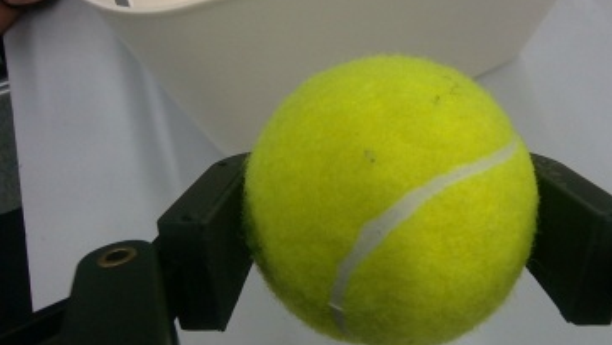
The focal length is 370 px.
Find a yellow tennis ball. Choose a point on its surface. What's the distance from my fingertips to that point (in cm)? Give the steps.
Where the fingertips would meet: pixel (385, 205), depth ≈ 11.2 cm
Yellow tennis ball: pixel (391, 203), depth ≈ 6.4 cm
Ahead = object depth - fingertip depth = 6.4 - 11.2 = -4.8 cm
Right of the fingertips ≈ -0.3 cm
Down from the fingertips ≈ -0.3 cm
Total distance = √(ahead² + right² + down²) = √((-4.8)² + (-0.3)² + (-0.3)²) = 4.8 cm
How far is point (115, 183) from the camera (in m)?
0.254
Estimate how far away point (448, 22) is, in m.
0.190
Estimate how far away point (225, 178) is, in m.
0.087
